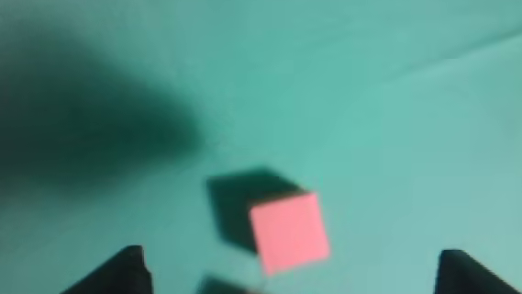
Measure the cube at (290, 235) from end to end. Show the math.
Physical span ≈ 3.0 cm
Edge pixels: (280, 197), (299, 265)
Apparent span = √((299 - 280)² + (265 - 197)²) = 71 px
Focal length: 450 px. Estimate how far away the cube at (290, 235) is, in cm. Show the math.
Distance = focal length · physical span / apparent span = 450 · 3.0 / 71 = 19.0 cm
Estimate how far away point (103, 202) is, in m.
0.202
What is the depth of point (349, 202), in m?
0.224
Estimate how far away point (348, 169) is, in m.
0.223
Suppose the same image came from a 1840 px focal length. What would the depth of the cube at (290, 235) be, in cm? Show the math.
Distance = focal length · physical span / apparent span = 1840 · 3.0 / 71 = 77.7 cm
